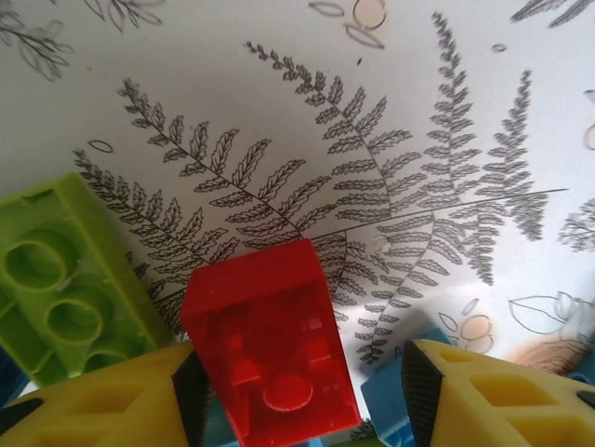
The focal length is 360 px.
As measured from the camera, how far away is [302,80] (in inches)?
3.30

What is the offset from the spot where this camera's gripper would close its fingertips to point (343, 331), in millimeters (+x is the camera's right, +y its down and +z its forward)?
(11, -1, 19)

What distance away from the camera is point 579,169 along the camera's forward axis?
10.2 cm

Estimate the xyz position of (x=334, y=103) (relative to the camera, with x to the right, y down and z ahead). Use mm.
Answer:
(8, -29, 87)

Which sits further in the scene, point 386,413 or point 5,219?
point 386,413

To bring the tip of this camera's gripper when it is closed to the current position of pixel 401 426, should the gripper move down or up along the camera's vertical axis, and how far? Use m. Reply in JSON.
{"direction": "down", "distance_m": 0.021}

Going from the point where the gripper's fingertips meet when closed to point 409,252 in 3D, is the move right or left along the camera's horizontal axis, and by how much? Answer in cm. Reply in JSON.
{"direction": "right", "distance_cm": 3.0}

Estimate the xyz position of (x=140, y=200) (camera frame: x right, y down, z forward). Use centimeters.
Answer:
(-3.9, -0.6, 8.9)

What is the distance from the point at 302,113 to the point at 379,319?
0.066 metres

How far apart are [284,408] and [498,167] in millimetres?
85

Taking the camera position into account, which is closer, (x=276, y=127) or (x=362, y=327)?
(x=276, y=127)

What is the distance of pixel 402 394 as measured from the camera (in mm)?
103

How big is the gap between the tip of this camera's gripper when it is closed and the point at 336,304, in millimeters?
20

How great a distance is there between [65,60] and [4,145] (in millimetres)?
24

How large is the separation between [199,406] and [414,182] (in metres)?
0.077

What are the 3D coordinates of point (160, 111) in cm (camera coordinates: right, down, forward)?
(-3.2, -2.6, 8.2)

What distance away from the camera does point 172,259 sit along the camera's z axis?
9.6 centimetres

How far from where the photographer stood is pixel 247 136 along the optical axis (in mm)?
87

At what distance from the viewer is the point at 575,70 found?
3.59 inches

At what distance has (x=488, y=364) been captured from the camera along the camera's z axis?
7.4 centimetres

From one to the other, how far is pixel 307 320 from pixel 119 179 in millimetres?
56

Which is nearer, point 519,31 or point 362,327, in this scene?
point 519,31

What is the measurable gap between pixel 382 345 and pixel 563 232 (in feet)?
0.215

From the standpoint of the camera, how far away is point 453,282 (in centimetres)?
11.1

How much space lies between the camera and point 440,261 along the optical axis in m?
0.107
